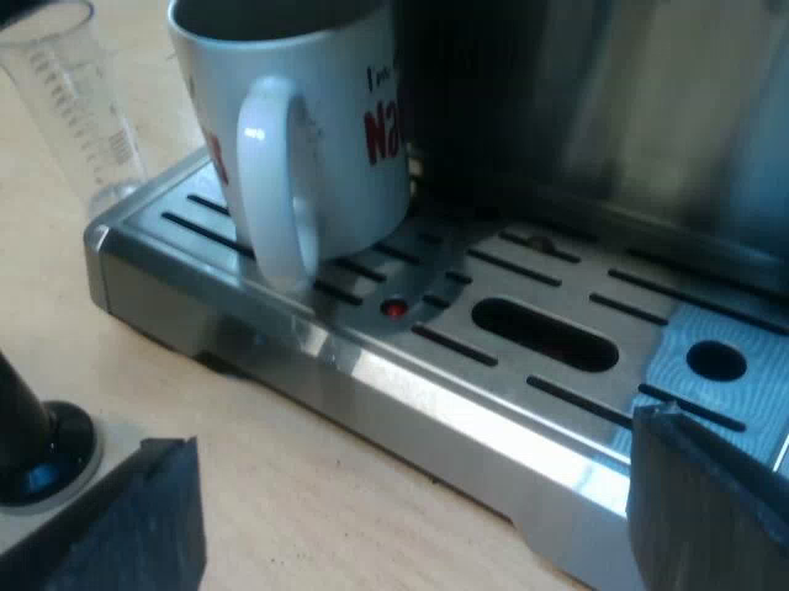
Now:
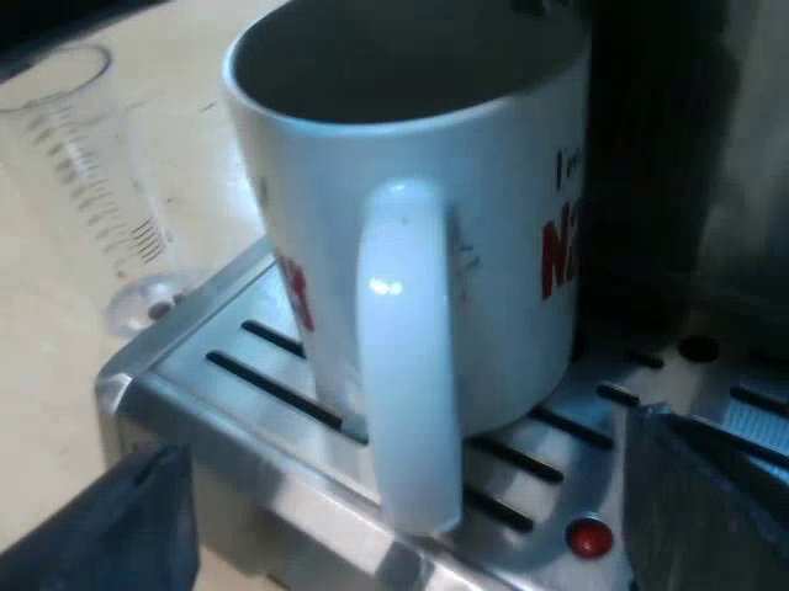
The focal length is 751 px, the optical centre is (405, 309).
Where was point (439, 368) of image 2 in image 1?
[283, 177]
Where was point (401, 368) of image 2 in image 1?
[262, 176]
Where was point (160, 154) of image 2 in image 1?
[130, 91]
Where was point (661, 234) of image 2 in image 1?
[470, 137]
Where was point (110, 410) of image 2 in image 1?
[95, 249]
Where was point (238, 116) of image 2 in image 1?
[175, 41]
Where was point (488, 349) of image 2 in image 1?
[336, 194]
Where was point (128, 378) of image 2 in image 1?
[107, 228]
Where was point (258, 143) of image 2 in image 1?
[188, 56]
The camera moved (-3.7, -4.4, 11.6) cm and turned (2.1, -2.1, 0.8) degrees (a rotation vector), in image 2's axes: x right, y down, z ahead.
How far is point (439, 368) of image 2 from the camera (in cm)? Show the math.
Match in image 1: (283, 177)
Lens distortion: small
Without the rotation = (283, 177) rotated by (-2.1, 2.1, -0.8) degrees = (310, 207)
Parallax in y = 207 − 368 = -161 px
Pixels from centre = 207 − 309 = -102 px
Depth = (focal length × move down − pixels from centre × move ahead) / parallax = (751 × (-4.4) − (-102) × 11.6) / (-161) = (-3304.4 − (-1183.2)) / (-161) = -2121.2 / (-161) = 13.2 cm
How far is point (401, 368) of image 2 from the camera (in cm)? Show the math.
Match in image 1: (262, 176)
Lens distortion: small
Without the rotation = (262, 176) rotated by (-2.1, 2.1, -0.8) degrees = (289, 207)
Parallax in y = 207 − 368 = -161 px
Pixels from centre = 207 − 309 = -102 px
Depth = (focal length × move down − pixels from centre × move ahead) / parallax = (751 × (-4.4) − (-102) × 11.6) / (-161) = (-3304.4 − (-1183.2)) / (-161) = -2121.2 / (-161) = 13.2 cm
